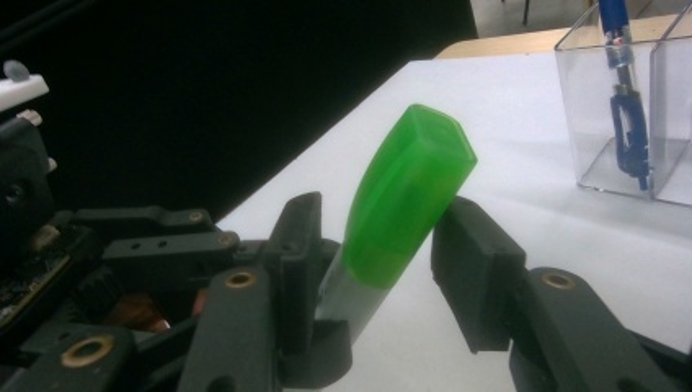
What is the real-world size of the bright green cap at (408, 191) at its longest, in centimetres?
About 4.3 cm, I think.

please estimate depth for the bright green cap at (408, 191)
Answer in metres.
0.073 m.

